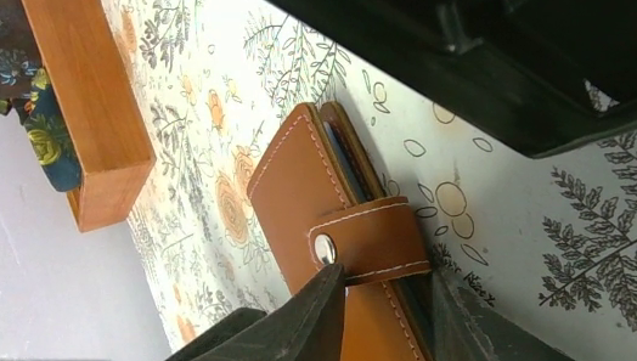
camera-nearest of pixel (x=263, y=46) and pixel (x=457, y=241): pixel (x=457, y=241)
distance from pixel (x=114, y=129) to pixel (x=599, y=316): 36.6 cm
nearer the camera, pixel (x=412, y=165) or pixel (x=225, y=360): pixel (x=225, y=360)
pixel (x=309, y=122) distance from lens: 16.0 cm
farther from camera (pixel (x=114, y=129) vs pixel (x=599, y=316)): pixel (x=114, y=129)
